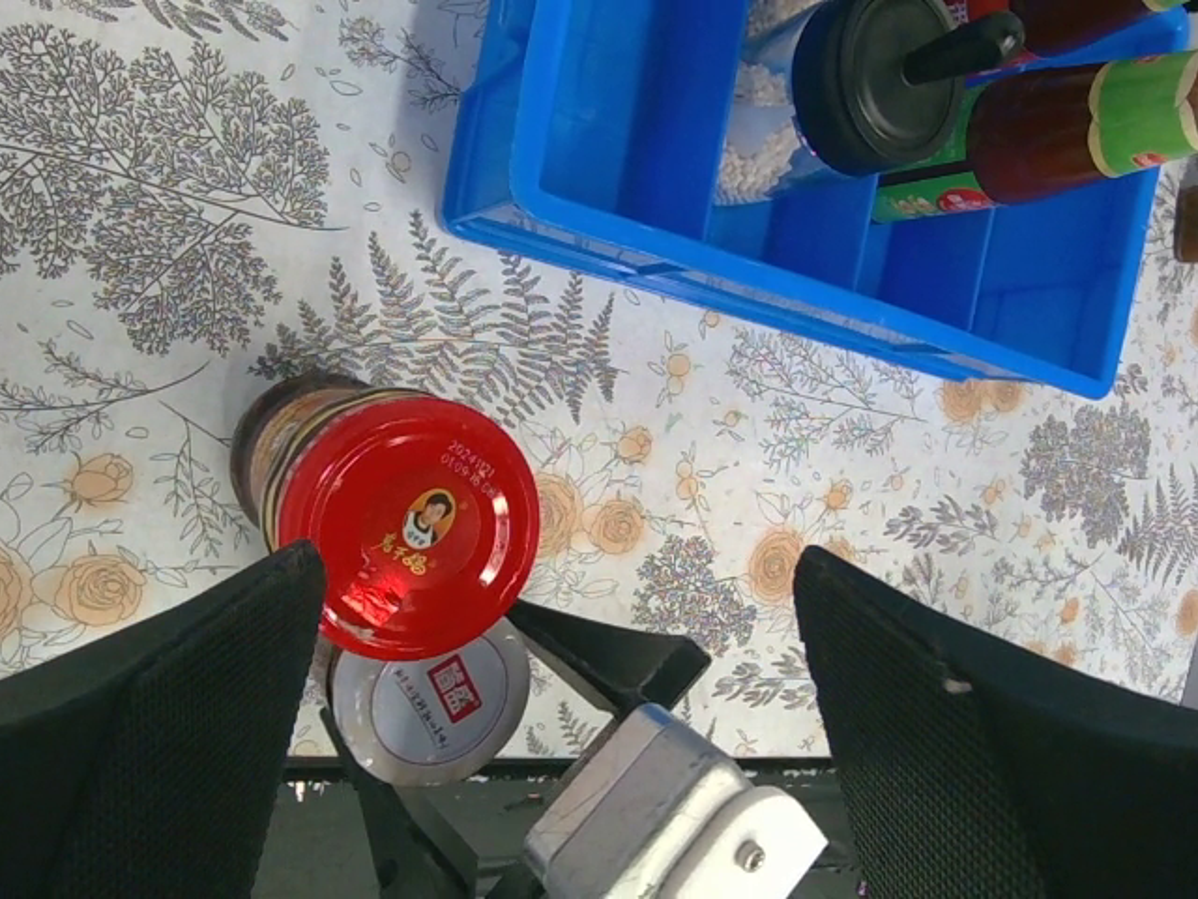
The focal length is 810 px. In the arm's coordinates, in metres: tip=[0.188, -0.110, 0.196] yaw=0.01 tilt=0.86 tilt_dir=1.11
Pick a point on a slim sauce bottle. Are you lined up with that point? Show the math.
Slim sauce bottle: at (1079, 126)
Spot straight below the gripper: (459, 508)
Gap right in the image: about 0.246 m
Gap up in the image: about 0.124 m
Image right, in the arm's axes = (cos(yaw), sin(yaw)) = (cos(0.01), sin(0.01)) = (1.000, 0.010)
Image up, in the arm's axes = (-sin(yaw), cos(yaw)) = (-0.010, 1.000)
Move = gap right * image right + gap up * image up = 0.246 * (1.000, 0.010) + 0.124 * (-0.010, 1.000) = (0.245, 0.126) m
Target = tip + move = (0.188, -0.110) + (0.245, 0.126) = (0.433, 0.016) m
Length of the move = sqrt(0.245^2 + 0.126^2) = 0.276 m
Lined up (within 0.02 m)? 0.276 >= 0.02, so no
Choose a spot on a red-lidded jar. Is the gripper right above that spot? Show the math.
Red-lidded jar: at (379, 472)
Spot straight below the gripper: (459, 508)
Gap right in the image: about -0.020 m
Gap up in the image: about 0.010 m
Image right, in the arm's axes = (cos(yaw), sin(yaw)) = (cos(0.01), sin(0.01)) = (1.000, 0.010)
Image up, in the arm's axes = (-sin(yaw), cos(yaw)) = (-0.010, 1.000)
Move = gap right * image right + gap up * image up = -0.020 * (1.000, 0.010) + 0.010 * (-0.010, 1.000) = (-0.020, 0.010) m
Target = tip + move = (0.188, -0.110) + (-0.020, 0.010) = (0.168, -0.100) m
Length of the move = sqrt((-0.020)^2 + 0.010^2) = 0.022 m
Lined up (within 0.02 m)? 0.022 >= 0.02, so no
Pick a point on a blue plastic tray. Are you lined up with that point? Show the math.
Blue plastic tray: at (946, 300)
Spot straight below the gripper: (459, 508)
Gap right in the image: about 0.288 m
Gap up in the image: about 0.065 m
Image right, in the arm's axes = (cos(yaw), sin(yaw)) = (cos(0.01), sin(0.01)) = (1.000, 0.010)
Image up, in the arm's axes = (-sin(yaw), cos(yaw)) = (-0.010, 1.000)
Move = gap right * image right + gap up * image up = 0.288 * (1.000, 0.010) + 0.065 * (-0.010, 1.000) = (0.287, 0.068) m
Target = tip + move = (0.188, -0.110) + (0.287, 0.068) = (0.475, -0.042) m
Length of the move = sqrt(0.287^2 + 0.068^2) = 0.295 m
Lined up (within 0.02 m)? 0.295 >= 0.02, so no
